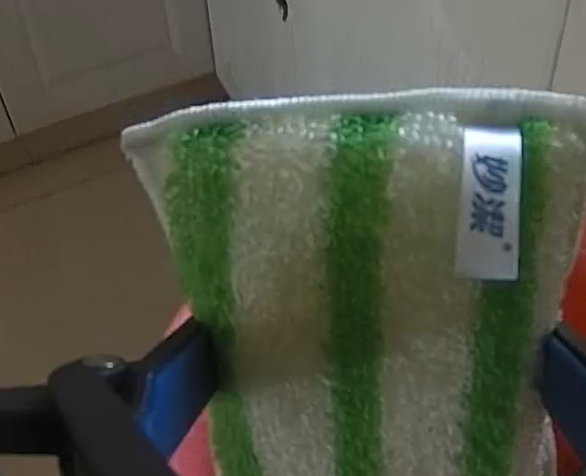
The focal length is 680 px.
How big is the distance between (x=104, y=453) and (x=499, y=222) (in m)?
0.072

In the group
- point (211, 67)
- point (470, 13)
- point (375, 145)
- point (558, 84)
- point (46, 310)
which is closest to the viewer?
point (375, 145)

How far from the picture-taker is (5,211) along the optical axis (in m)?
1.083

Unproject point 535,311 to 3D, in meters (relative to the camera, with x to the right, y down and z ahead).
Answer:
(0.042, 0.013, 0.115)

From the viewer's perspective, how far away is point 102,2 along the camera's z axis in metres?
0.997

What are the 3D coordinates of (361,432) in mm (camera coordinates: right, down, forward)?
(12, 37, 125)

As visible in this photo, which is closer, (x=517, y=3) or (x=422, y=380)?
(x=422, y=380)

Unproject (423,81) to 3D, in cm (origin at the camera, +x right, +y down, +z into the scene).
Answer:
(9.6, -11.5, 49.0)

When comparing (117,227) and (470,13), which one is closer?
(470,13)

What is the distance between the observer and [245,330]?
0.410ft

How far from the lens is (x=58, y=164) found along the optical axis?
1143 millimetres

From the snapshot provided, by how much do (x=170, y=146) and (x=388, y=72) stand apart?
0.452 meters

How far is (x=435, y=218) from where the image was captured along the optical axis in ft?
0.369

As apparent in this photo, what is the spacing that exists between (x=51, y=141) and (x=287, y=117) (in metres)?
1.113

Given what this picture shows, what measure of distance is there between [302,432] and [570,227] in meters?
0.062

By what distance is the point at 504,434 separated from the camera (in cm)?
12.1

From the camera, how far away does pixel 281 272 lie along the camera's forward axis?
0.120 meters

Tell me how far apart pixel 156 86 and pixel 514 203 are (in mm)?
1104

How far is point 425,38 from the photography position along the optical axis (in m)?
0.465

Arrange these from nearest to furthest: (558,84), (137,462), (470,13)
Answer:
(137,462) → (558,84) → (470,13)

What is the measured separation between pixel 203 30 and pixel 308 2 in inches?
19.28

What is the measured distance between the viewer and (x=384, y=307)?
118 millimetres
